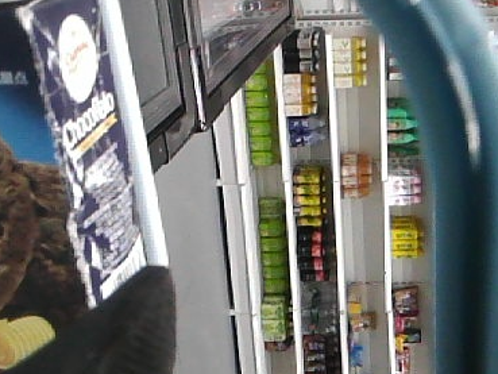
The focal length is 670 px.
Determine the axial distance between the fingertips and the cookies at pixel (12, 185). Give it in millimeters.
63

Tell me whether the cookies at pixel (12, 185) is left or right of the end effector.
left

